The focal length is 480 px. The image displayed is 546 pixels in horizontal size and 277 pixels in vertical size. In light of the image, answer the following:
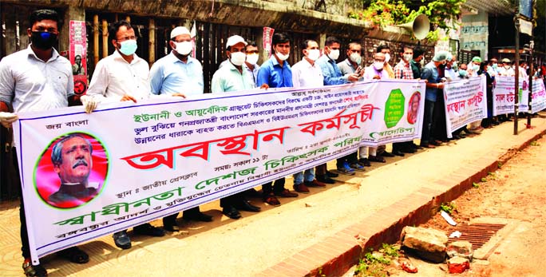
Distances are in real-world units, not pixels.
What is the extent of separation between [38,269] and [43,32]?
166 centimetres

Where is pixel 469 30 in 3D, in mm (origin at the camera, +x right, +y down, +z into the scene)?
(9387, -5141, 23016)

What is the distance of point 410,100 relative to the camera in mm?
8031

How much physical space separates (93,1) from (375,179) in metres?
4.10

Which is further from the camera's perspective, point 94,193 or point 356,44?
point 356,44

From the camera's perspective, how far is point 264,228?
171 inches

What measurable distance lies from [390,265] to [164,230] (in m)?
2.01

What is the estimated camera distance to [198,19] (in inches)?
276

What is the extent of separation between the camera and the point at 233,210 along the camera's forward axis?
4.81 m

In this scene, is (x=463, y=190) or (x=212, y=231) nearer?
(x=212, y=231)

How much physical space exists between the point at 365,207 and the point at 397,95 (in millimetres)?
3092

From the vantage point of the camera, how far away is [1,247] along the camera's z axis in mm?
3963

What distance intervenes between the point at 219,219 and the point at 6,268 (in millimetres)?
1892

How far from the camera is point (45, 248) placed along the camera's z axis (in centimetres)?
329

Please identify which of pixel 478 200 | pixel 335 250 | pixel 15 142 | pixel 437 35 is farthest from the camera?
pixel 437 35

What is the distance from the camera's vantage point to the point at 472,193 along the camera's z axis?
635 cm

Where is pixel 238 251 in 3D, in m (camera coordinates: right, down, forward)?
(-0.27, 0.88, 3.79)

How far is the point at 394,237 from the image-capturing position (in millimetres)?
4520

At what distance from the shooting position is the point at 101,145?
3590 millimetres

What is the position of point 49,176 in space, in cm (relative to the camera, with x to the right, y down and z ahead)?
(-153, 26, 330)

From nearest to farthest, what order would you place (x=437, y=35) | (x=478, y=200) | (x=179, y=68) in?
(x=179, y=68), (x=478, y=200), (x=437, y=35)

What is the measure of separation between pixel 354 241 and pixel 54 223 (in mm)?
2287

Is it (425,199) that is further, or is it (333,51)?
(333,51)
